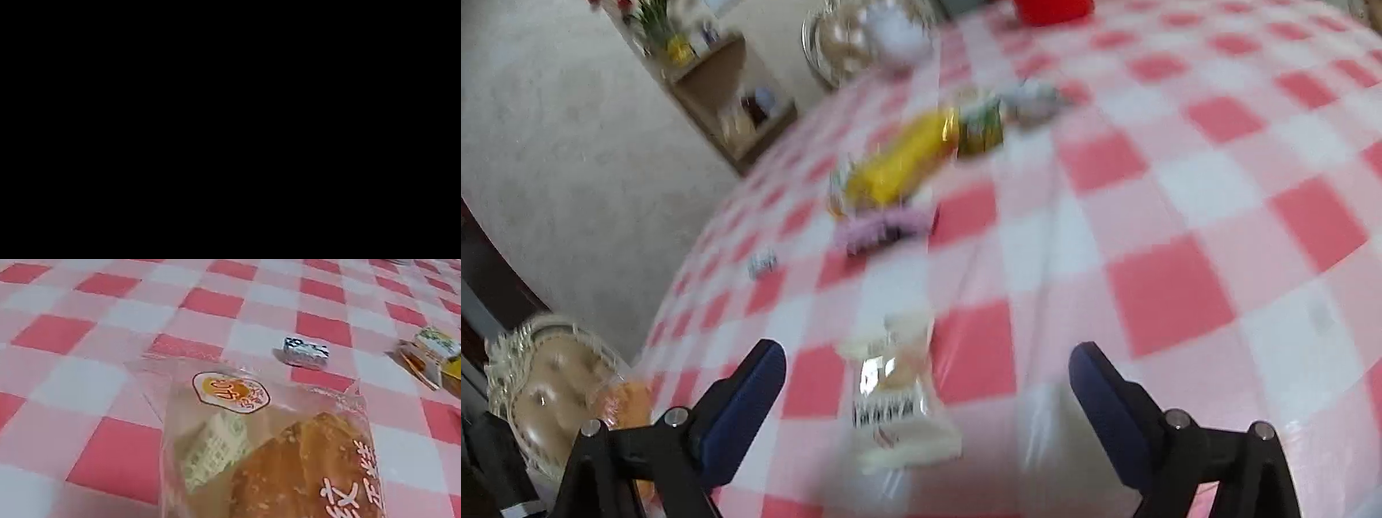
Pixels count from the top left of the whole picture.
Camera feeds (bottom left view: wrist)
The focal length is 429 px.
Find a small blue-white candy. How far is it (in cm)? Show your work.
Position in the image: (307, 351)
Edge pixels: (280, 347), (329, 358)
Apparent size = sqrt((329 - 280)**2 + (358 - 347)**2) = 50 px
Actual size ~ 4.1 cm
Depth = focal length * actual size / apparent size = 429 * 4.1 / 50 = 35.2 cm
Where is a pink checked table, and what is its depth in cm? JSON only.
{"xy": [77, 318], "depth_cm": 33.2}
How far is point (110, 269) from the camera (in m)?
0.426
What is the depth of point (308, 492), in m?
0.106
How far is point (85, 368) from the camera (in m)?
0.283
